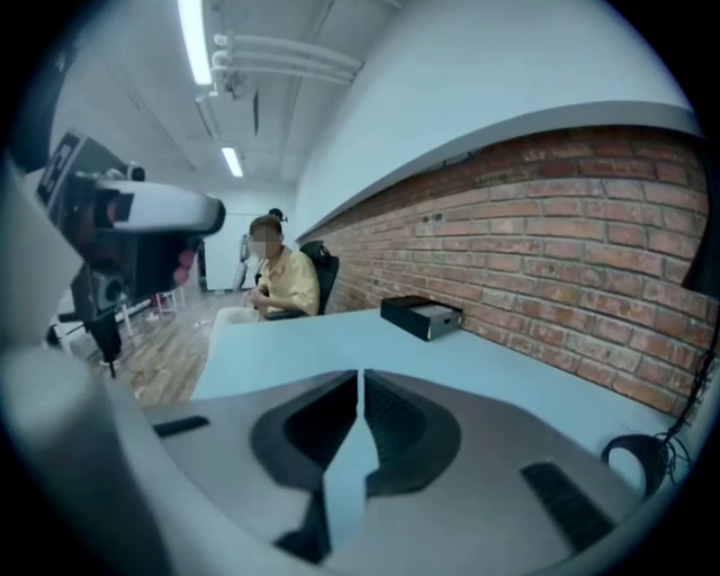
Does pixel (428,218) or pixel (281,264) sit farther from the camera? Use a full sentence. Looking at pixel (428,218) and pixel (281,264), the one further back is pixel (281,264).
Say the depth of pixel (504,185). Use a full sentence. The distance from the camera to pixel (504,185) comes out to 388 millimetres.
Is pixel (311,163) set back farther from the camera than pixel (255,367)? yes
How distant is pixel (311,163) from pixel (428,218)? Use a full sentence. The real-world distance between pixel (428,218) and pixel (311,163) is approximately 2599 millimetres.
What is the depth value of pixel (251,176)? Use a full sentence. Pixel (251,176) sits 3430 millimetres from the camera.
